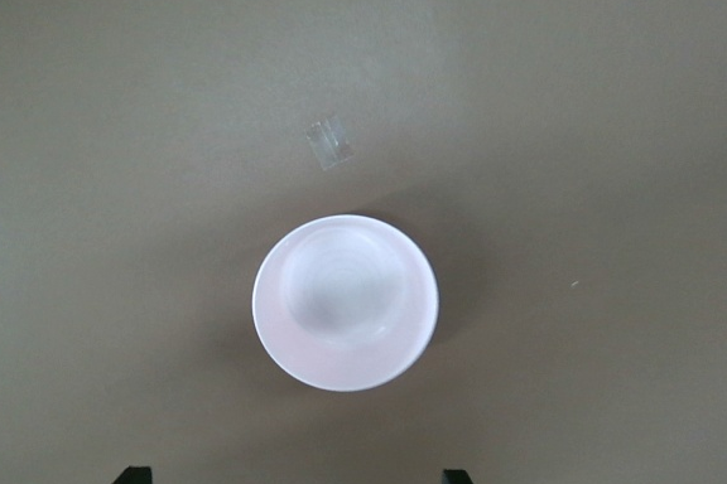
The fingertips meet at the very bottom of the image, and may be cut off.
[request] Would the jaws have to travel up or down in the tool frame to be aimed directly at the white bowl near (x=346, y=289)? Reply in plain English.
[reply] Move up.
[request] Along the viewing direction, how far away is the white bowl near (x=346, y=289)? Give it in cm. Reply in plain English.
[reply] 35.1cm or so.
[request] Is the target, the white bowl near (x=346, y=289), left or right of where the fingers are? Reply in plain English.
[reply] Right for the white bowl near (x=346, y=289).
